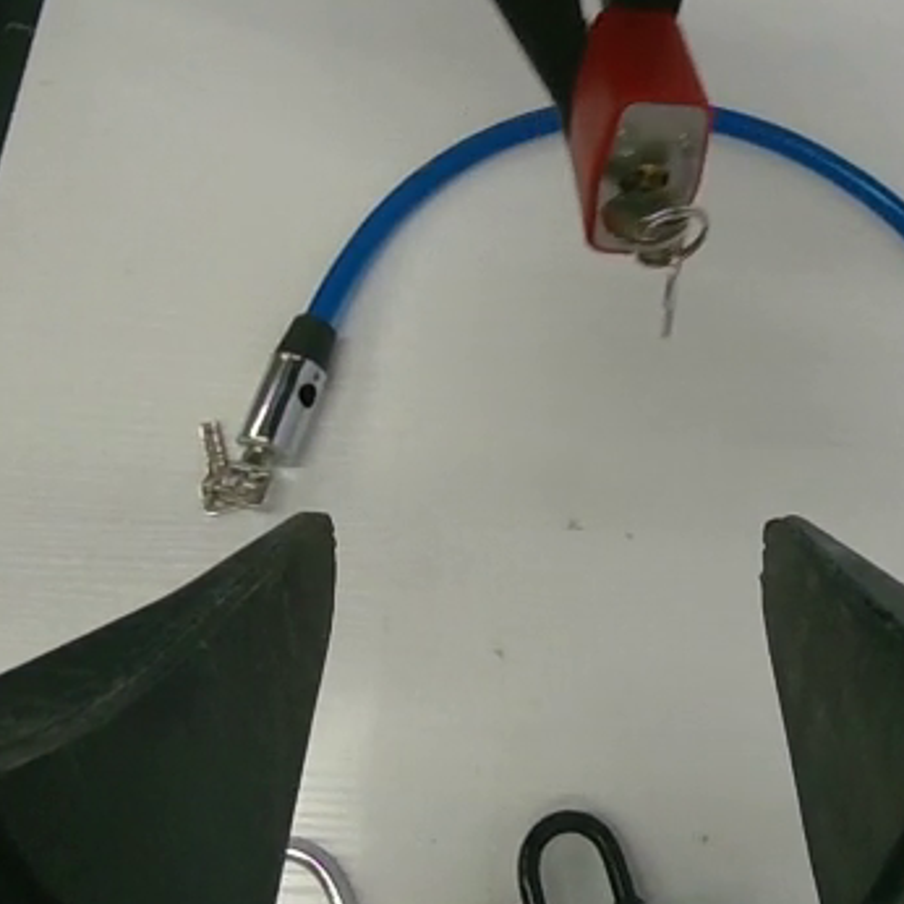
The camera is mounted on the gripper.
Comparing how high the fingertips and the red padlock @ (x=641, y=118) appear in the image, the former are lower.
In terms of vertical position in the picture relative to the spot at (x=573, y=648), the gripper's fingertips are further up.
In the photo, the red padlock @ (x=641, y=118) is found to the right of the gripper.
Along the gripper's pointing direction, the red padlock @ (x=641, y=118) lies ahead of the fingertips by 6.5 cm.
